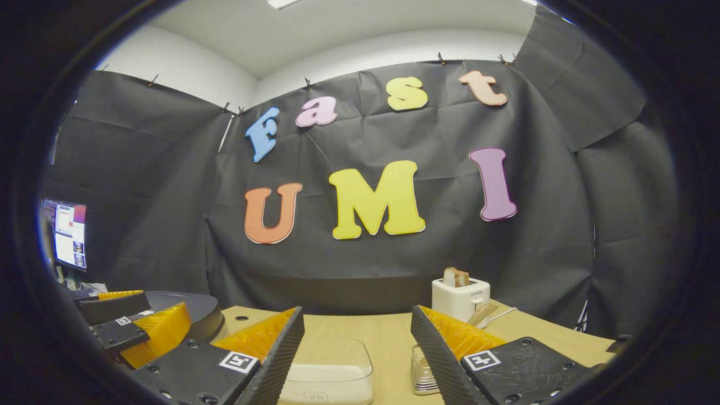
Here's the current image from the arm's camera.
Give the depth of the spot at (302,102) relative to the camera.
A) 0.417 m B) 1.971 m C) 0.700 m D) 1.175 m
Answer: D)
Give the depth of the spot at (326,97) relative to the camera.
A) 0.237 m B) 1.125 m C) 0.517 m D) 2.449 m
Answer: B)
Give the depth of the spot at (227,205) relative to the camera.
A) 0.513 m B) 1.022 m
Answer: B)
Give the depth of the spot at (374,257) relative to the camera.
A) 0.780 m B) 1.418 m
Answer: A)
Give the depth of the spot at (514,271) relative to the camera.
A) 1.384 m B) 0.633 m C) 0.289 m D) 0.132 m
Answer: B)
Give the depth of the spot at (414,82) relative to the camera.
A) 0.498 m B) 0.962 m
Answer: B)
